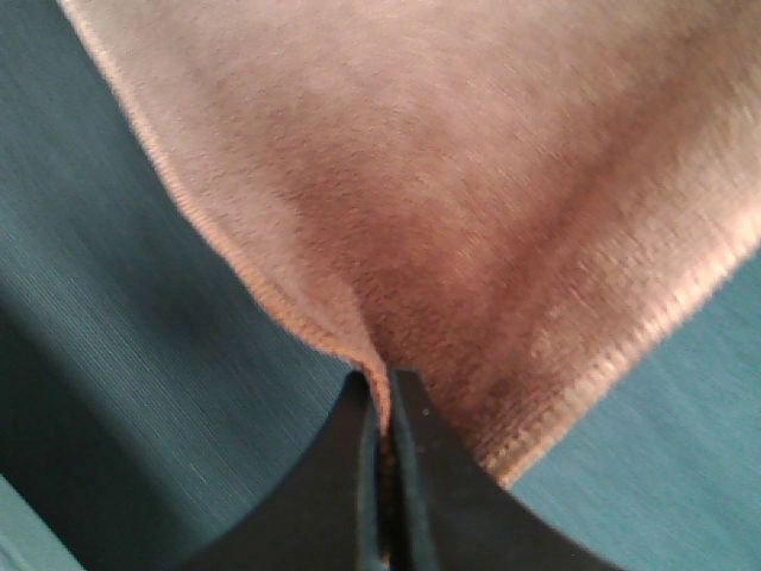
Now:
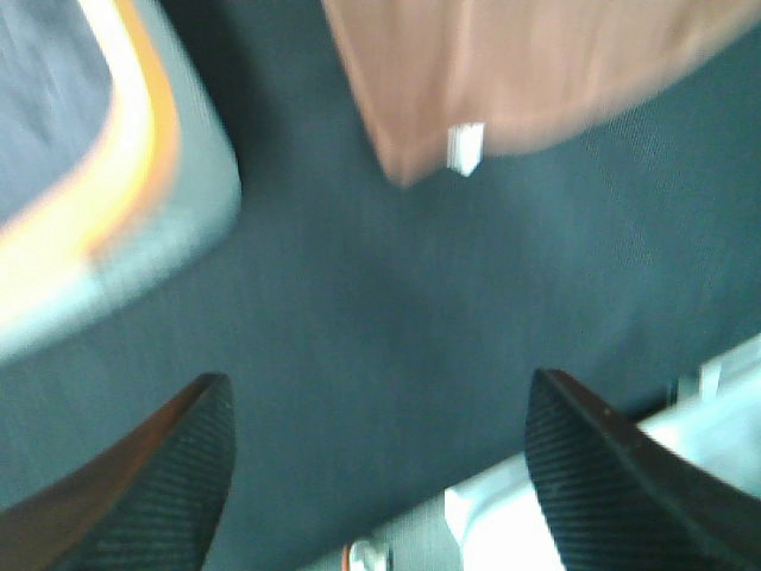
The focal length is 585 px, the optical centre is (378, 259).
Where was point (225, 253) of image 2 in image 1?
out of view
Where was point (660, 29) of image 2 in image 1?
out of view
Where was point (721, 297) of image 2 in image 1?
out of view
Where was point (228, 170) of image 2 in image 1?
out of view
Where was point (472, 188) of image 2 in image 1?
out of view
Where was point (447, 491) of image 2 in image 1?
out of view
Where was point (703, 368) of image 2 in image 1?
out of view
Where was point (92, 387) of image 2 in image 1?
out of view
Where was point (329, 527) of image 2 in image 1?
out of view
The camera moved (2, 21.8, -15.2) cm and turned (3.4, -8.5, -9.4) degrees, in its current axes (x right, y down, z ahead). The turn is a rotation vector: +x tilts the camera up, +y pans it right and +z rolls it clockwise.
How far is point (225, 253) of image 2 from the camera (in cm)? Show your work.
In image 1: out of view, so can't triangulate
Estimated depth ≈ 38.7 cm
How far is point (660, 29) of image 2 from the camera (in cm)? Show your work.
In image 1: out of view, so can't triangulate
Estimated depth ≈ 39.1 cm
